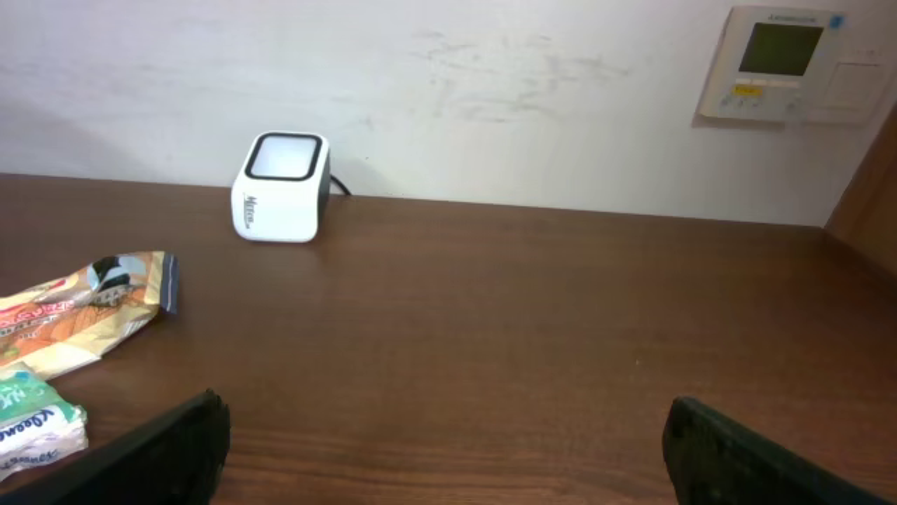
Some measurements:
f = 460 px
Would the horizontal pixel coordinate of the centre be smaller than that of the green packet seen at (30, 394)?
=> No
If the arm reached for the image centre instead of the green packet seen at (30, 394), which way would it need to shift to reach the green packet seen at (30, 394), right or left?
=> Left
